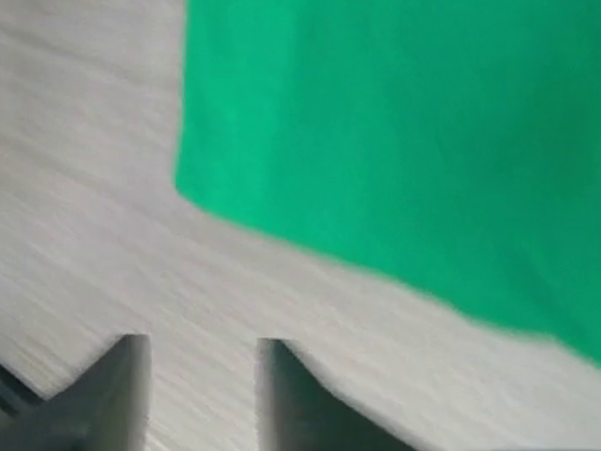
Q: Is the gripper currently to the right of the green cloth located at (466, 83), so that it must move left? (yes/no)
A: no
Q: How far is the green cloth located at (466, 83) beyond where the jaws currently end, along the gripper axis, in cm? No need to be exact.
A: 11 cm
